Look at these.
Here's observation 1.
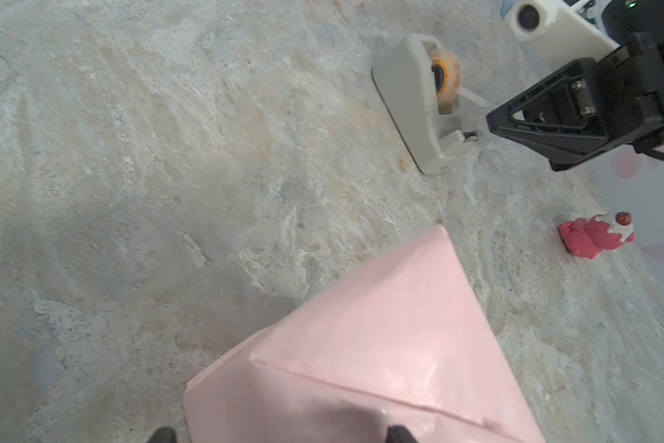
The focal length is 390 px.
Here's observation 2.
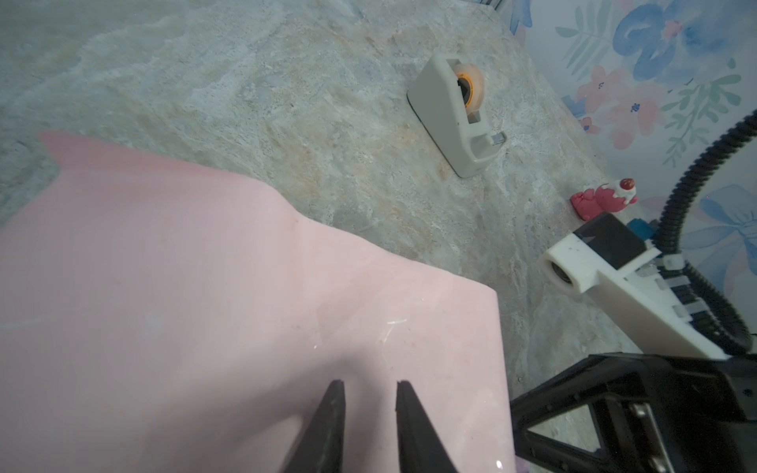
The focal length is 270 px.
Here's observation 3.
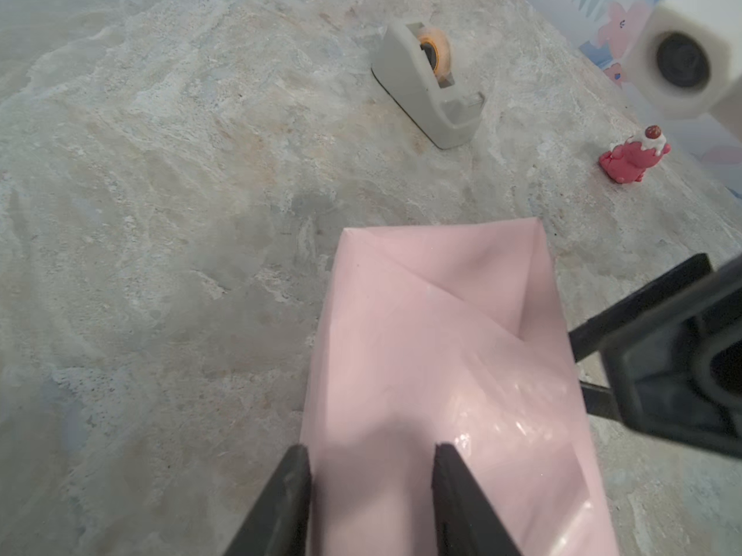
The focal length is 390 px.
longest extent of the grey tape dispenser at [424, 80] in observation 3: 12.4 centimeters
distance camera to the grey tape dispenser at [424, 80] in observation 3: 35.8 centimeters
